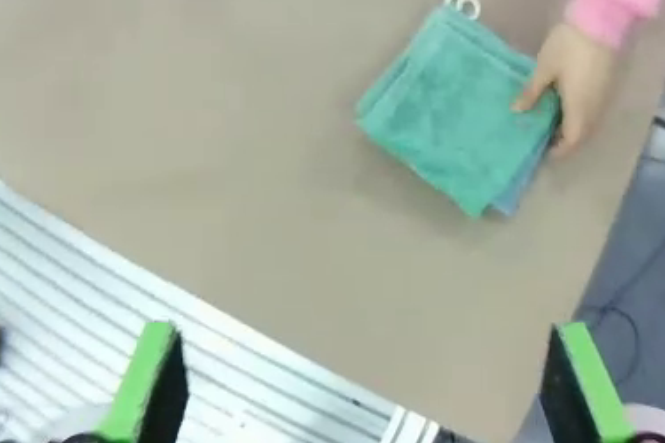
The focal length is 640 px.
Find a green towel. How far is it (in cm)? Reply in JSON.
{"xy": [440, 112], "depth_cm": 67.0}
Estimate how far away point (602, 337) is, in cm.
150.4
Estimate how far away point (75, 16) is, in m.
0.753
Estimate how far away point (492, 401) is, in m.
0.641
